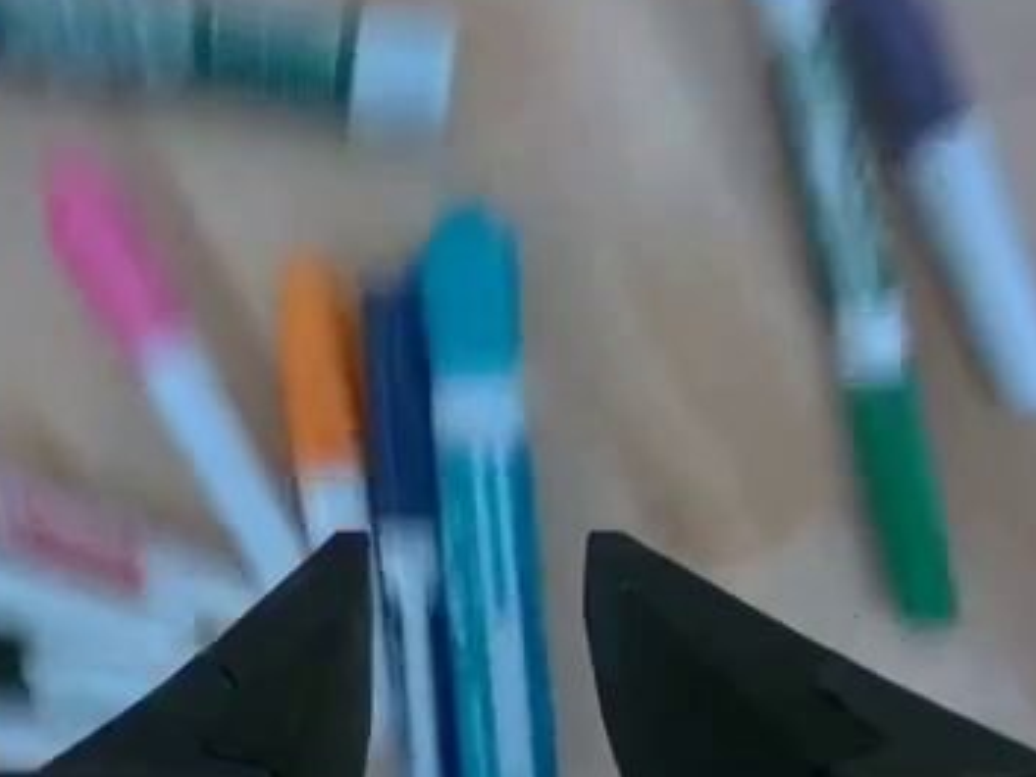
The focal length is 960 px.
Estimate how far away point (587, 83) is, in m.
0.17
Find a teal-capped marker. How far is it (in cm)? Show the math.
Location: (472, 260)
Endpoints: (441, 562), (535, 554)
Span in the image = √((535 - 441)² + (562 - 554)²) = 94 px
Physical span ≈ 1.6 cm
Distance = focal length × physical span / span in the image = 960 × 1.6 / 94 = 16.3 cm
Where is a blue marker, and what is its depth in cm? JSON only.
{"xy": [398, 440], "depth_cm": 16.7}
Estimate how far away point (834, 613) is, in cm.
17.7
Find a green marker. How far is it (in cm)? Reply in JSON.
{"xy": [83, 25], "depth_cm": 15.8}
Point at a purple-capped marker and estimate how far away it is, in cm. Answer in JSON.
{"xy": [928, 125], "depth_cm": 15.9}
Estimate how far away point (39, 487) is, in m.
0.18
